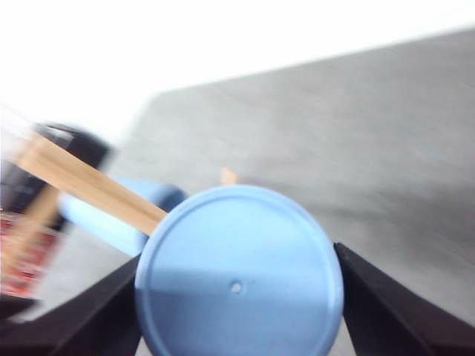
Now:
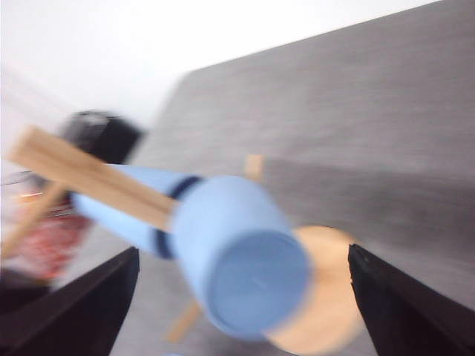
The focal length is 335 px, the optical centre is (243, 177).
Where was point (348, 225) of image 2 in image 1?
hidden
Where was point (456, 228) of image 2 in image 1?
[405, 240]
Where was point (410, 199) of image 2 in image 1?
[367, 215]
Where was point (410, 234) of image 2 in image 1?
[366, 246]
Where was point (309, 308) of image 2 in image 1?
hidden
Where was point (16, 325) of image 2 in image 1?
on the gripper
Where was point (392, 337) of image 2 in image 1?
on the gripper
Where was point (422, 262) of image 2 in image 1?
hidden
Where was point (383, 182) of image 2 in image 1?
[344, 199]
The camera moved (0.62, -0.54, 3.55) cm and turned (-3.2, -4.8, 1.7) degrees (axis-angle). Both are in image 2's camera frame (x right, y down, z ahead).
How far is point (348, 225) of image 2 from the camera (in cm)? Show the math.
In image 1: hidden, so can't triangulate
Depth by eye ≈ 41.6 cm
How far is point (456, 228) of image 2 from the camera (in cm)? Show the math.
In image 1: (405, 240)
Lens distortion: small
Without the rotation = (405, 240) rotated by (3.2, 4.8, -1.7) degrees = (441, 218)
Shift in x = 441 − 456 = -15 px
Pixels from centre = 441 − 243 = 198 px
Depth = (focal length × move right − pixels from centre × move ahead) ÷ shift = (335 × 0.62 − 198 × 3.55) ÷ (-15) = (207.7 − 702.9) ÷ (-15) = -495.2 ÷ (-15) = 33.0 cm
